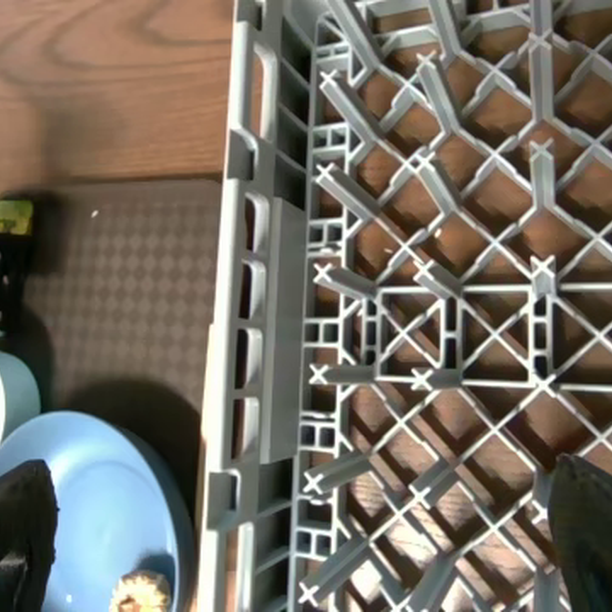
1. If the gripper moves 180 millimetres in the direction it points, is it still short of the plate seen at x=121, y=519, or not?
Yes
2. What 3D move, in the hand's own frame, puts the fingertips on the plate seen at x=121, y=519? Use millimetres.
144 millimetres left, 254 millimetres down, 241 millimetres forward
